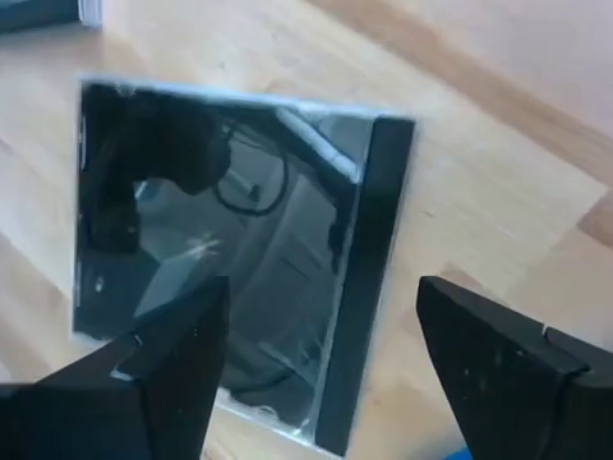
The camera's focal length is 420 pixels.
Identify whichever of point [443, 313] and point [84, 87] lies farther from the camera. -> point [84, 87]
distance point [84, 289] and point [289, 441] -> 12.2 centimetres
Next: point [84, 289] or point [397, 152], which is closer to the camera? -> point [397, 152]
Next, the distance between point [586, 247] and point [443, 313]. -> 5.9 centimetres
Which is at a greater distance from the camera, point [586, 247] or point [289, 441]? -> point [289, 441]
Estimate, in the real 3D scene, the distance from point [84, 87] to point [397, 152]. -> 14.3 centimetres
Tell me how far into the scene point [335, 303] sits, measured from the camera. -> 15.1 centimetres
